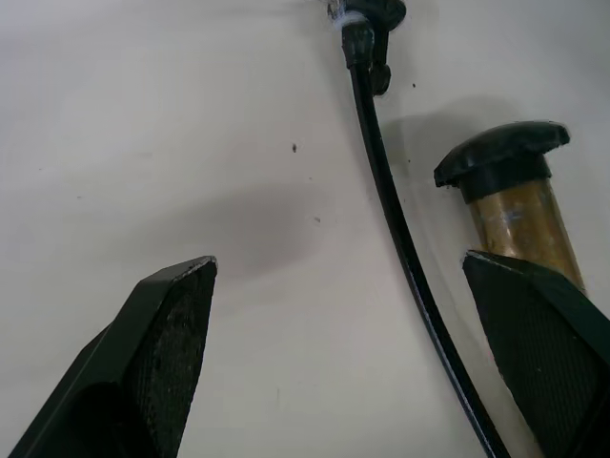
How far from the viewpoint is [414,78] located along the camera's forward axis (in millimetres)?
164

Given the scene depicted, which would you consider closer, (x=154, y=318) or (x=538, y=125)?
(x=154, y=318)

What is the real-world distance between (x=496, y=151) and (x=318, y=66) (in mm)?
83

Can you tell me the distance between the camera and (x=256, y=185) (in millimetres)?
160

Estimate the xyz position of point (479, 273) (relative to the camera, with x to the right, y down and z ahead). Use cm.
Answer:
(4.4, 1.2, 9.4)

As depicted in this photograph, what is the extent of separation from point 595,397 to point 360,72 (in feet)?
0.445

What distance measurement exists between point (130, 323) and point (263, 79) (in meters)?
0.133

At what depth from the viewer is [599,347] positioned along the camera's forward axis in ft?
0.194

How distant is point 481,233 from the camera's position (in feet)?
0.473

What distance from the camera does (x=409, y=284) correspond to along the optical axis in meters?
0.151

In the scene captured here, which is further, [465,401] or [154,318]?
[465,401]

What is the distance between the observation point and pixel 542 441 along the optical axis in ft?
0.233

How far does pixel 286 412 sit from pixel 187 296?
0.247 feet

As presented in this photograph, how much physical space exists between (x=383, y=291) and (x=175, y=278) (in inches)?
3.79

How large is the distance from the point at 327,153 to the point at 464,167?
0.182 feet

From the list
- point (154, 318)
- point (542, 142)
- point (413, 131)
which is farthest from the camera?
point (413, 131)

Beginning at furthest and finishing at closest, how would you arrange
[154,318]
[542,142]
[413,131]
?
[413,131]
[542,142]
[154,318]

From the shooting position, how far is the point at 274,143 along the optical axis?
163mm

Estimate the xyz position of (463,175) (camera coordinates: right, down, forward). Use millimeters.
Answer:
(61, -20, 142)

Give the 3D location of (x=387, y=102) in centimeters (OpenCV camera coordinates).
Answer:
(3.6, -5.4, 16.4)

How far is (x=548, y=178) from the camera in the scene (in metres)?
0.139

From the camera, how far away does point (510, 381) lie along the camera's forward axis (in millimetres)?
82

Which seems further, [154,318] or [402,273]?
[402,273]
